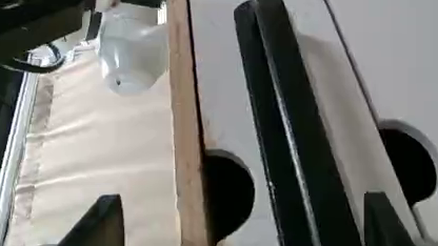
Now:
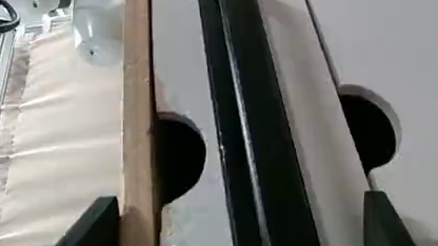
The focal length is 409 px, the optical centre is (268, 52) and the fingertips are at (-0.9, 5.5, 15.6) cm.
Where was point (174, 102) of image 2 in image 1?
[221, 140]
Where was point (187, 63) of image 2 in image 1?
[231, 101]
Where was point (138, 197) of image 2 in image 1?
[193, 232]
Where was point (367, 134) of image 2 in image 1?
[409, 167]
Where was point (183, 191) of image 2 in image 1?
[235, 227]
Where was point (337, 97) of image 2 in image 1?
[376, 130]
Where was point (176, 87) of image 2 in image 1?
[222, 125]
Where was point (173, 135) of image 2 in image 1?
[220, 171]
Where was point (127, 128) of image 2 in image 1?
[179, 165]
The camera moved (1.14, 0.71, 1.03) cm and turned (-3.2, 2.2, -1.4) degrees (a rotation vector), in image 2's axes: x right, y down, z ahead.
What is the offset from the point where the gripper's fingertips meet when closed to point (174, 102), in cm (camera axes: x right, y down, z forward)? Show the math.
Match in image 1: (221, 140)
Lens distortion: small
With the camera's turn undone = (221, 140) rotated by (3.2, -2.2, 1.4) degrees = (204, 115)
Disparity in x = 204 - 174 = 30 px
Pixels from centre = 204 - 268 = -64 px
Depth = (focal length * move right - pixels from centre * move ahead) / disparity = (409 * 1.14 - (-64) * 1.03) / 30 = (466.26 - (-65.92)) / 30 = 532.18 / 30 = 17.7 cm
Right of the camera = (x - centre x) * depth / focal length = (174 - 268) * 17.7 / 409 = -4.1 cm
Down from the camera = (y - centre y) * depth / focal length = (102 - 52) * 17.7 / 409 = 2.2 cm
From the fingertips = (right, down, depth) - fingertips = (-4.1, 2.2, 17.7) - (-0.9, 5.5, 15.6) = (-3.2, -3.3, 2.1) cm
Is that point where the fingertips would close? no
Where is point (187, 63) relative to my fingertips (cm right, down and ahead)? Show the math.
Match in image 1: (231, 101)
Lens distortion: small
With the camera's turn undone = (231, 101) rotated by (3.2, -2.2, 1.4) degrees = (214, 77)
Disparity in x = 214 - 187 = 27 px
Pixels from centre = 214 - 268 = -54 px
Depth = (focal length * move right - pixels from centre * move ahead) / disparity = (409 * 1.14 - (-54) * 1.03) / 27 = (466.26 - (-55.62)) / 27 = 521.88 / 27 = 19.3 cm
Right of the camera = (x - centre x) * depth / focal length = (187 - 268) * 19.3 / 409 = -3.8 cm
Down from the camera = (y - centre y) * depth / focal length = (63 - 52) * 19.3 / 409 = 0.5 cm
From the fingertips = (right, down, depth) - fingertips = (-3.8, 0.5, 19.3) - (-0.9, 5.5, 15.6) = (-2.9, -5.0, 3.7) cm
Is that point where the fingertips would close? no
